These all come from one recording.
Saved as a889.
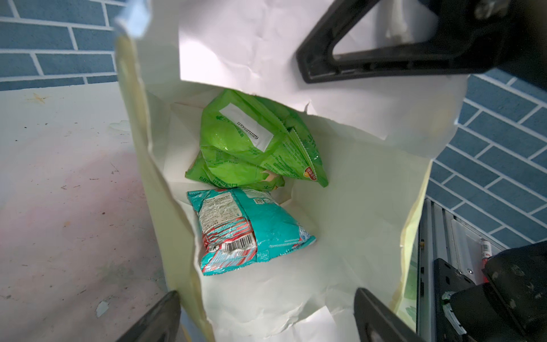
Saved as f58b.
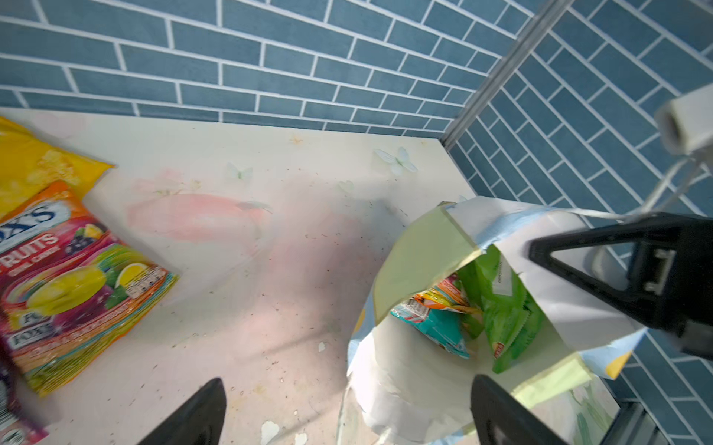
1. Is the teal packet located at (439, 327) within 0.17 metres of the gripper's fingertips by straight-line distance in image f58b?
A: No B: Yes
A
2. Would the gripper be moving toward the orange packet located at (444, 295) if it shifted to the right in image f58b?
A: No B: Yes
B
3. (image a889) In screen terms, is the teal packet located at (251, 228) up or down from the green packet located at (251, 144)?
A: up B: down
B
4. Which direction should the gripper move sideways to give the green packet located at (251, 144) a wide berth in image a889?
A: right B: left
A
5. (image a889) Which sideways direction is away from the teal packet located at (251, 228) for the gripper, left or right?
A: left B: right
B
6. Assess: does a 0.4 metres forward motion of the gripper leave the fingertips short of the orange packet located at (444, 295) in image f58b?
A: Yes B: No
B
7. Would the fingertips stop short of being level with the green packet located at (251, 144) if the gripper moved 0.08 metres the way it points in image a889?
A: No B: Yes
B
